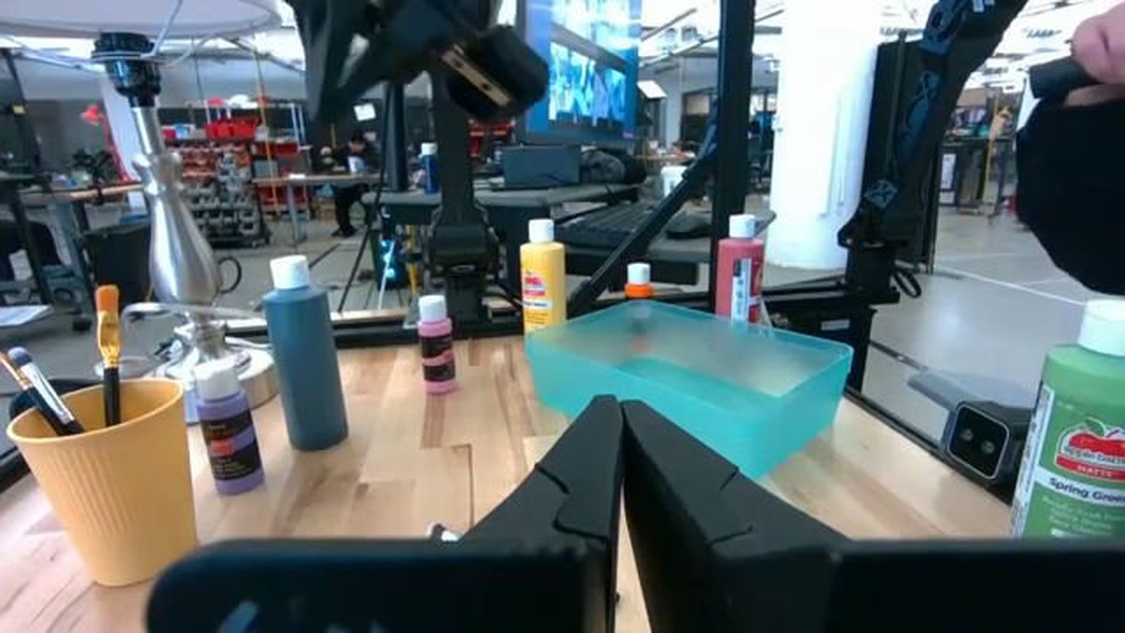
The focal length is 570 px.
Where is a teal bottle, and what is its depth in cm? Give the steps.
Pixel: (299, 317)
Endpoints: (287, 258), (322, 448)
Apparent size = √((322 - 287)² + (448 - 258)²) = 193 px
Physical size ≈ 16.7 cm
Distance = focal length · physical size / apparent size = 570 · 16.7 / 193 = 49.3 cm
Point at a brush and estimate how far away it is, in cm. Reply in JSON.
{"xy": [108, 291], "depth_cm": 34.7}
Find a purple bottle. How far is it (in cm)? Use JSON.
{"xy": [220, 396], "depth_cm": 41.9}
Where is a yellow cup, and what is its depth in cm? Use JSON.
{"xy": [111, 473], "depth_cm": 32.2}
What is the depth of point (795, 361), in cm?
53.0
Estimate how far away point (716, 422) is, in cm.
40.6
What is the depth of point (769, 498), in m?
0.067
